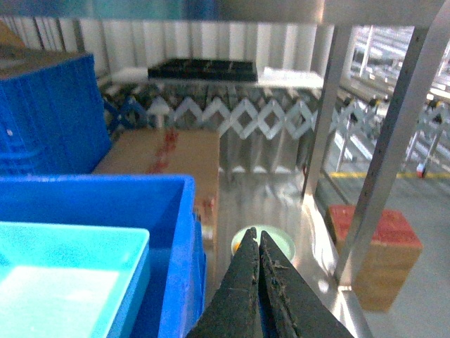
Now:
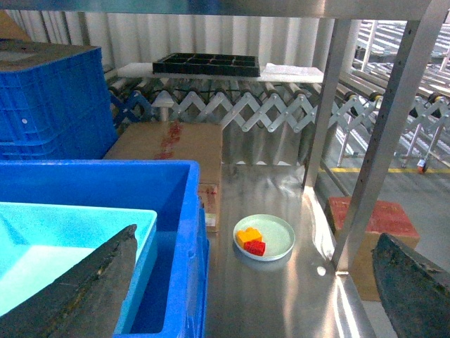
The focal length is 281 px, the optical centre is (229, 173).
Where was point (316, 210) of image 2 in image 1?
[316, 220]
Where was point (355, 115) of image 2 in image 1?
[355, 121]
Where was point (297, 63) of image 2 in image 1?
[295, 68]
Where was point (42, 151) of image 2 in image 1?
[29, 163]
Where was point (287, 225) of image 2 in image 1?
[286, 237]
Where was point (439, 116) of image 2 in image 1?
[440, 122]
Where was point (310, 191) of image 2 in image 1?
[310, 200]
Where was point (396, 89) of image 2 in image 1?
[402, 98]
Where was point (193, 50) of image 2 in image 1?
[189, 55]
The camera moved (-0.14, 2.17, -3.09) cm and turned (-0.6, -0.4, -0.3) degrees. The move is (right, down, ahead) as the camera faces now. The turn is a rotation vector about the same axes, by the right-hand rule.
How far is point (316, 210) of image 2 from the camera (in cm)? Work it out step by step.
In image 1: (316, 220)
Lens distortion: small
Corrected for the turn = (316, 220) rotated by (0.6, 0.4, 0.3) degrees = (318, 218)
Parallax in y = 218 - 210 = 8 px, too small to triangulate
Depth ~ 98.6 cm
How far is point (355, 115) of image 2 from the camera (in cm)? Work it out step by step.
In image 1: (355, 121)
Lens distortion: small
Corrected for the turn = (355, 121) rotated by (0.6, 0.4, 0.3) degrees = (358, 118)
Parallax in x = 358 - 355 = 3 px, too small to triangulate
Depth ~ 123.3 cm
